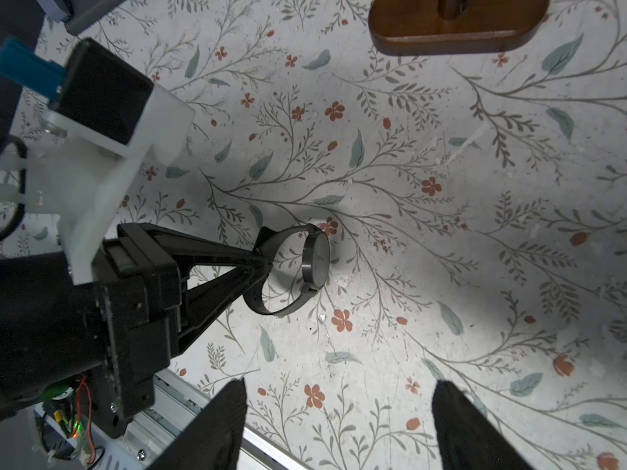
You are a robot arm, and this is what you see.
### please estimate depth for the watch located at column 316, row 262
Roughly 198mm.

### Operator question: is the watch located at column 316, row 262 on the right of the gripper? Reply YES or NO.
NO.

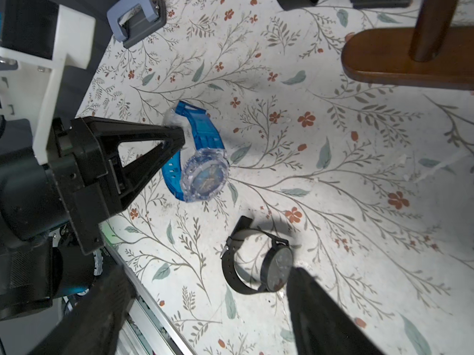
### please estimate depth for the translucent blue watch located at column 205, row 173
Roughly 162mm.

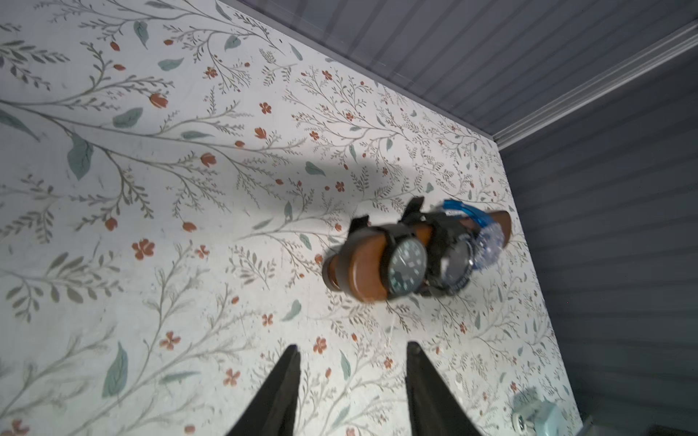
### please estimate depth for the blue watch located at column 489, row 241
Roughly 224mm.

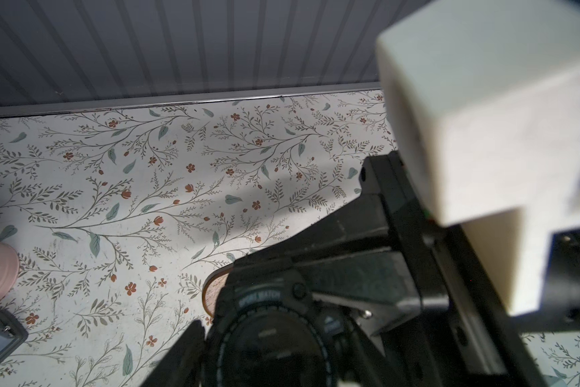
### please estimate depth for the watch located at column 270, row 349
Roughly 72mm.

